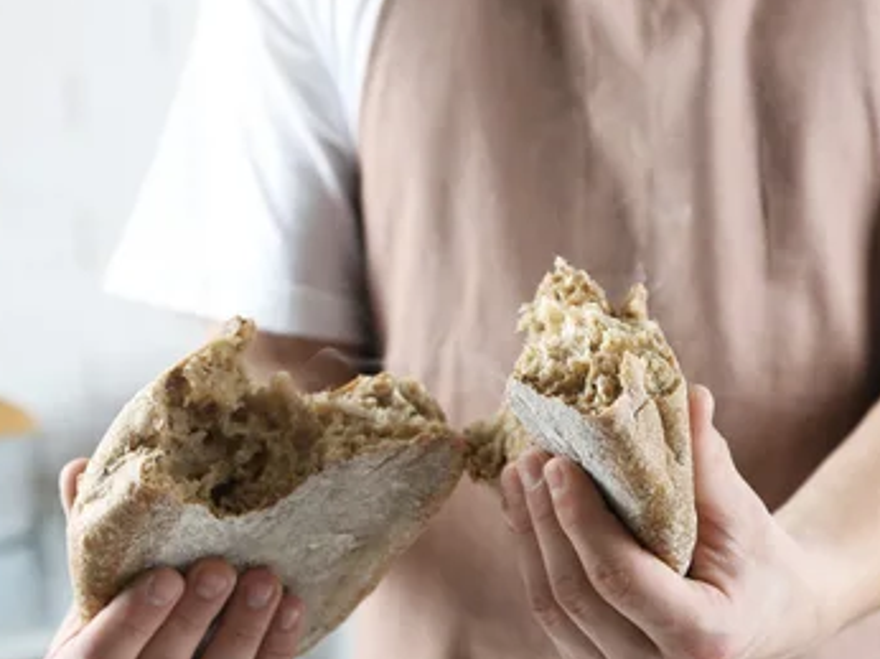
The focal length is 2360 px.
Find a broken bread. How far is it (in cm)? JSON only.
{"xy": [263, 482], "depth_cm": 83.0}
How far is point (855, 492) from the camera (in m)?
0.923
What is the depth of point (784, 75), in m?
0.941
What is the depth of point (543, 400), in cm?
78.7
